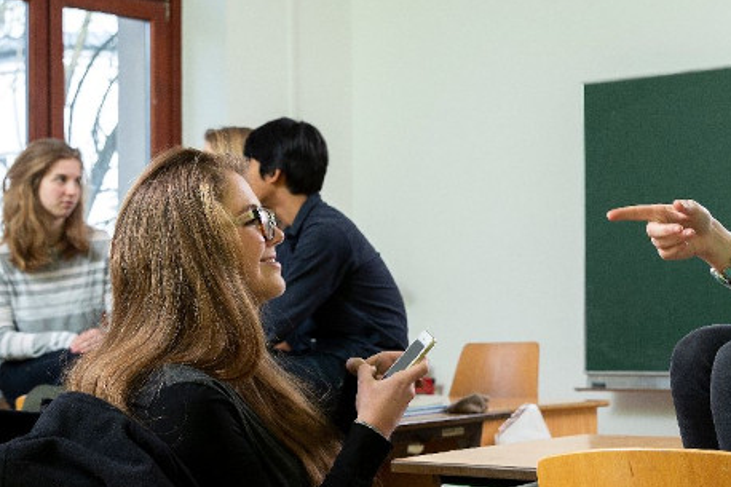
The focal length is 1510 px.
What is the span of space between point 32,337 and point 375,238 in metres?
2.84

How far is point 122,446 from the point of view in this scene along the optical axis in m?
1.91

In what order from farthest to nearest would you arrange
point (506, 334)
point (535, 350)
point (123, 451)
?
point (506, 334)
point (535, 350)
point (123, 451)

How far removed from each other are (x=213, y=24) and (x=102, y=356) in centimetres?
514

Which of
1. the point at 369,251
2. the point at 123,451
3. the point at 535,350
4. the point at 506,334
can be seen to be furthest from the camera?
the point at 506,334

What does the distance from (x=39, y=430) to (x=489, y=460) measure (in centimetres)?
82

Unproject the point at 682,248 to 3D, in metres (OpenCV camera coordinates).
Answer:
(0.52, 0.01, 2.43)

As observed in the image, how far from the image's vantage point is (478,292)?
7.05 metres

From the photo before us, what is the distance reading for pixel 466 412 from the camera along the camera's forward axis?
436cm

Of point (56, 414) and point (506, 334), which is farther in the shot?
point (506, 334)

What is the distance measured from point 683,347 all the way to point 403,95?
17.3 ft

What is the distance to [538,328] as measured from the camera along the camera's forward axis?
6777mm

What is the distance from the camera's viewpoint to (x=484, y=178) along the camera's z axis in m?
7.04

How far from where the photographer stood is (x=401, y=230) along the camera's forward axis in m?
7.39

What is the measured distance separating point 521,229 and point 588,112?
2.19 ft

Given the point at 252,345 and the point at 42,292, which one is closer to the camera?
the point at 252,345

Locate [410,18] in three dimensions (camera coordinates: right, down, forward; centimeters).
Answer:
(22, -110, 739)

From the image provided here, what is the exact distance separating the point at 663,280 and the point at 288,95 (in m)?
2.14

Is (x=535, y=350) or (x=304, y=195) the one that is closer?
(x=304, y=195)

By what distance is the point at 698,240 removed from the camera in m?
2.40

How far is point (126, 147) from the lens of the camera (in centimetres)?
720

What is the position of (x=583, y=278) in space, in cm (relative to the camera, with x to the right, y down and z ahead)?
(96, 15, 660)

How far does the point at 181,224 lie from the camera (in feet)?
7.25
